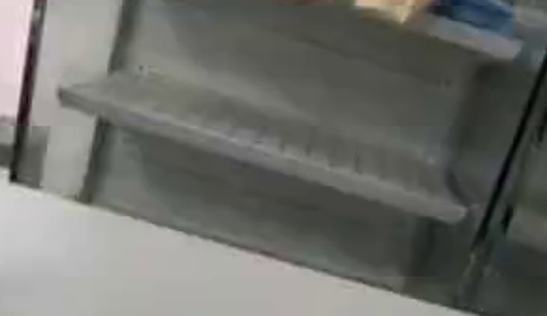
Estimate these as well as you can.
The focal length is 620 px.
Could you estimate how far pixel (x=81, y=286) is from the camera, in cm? Around 50.4 cm.
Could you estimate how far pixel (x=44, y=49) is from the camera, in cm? Around 127.1 cm.
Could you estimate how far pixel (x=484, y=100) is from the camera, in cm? Around 150.0 cm.
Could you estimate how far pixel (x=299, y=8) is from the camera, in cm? Around 160.4 cm.
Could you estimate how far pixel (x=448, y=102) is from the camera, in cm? Around 160.2 cm.
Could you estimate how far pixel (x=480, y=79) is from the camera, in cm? Around 155.7 cm.
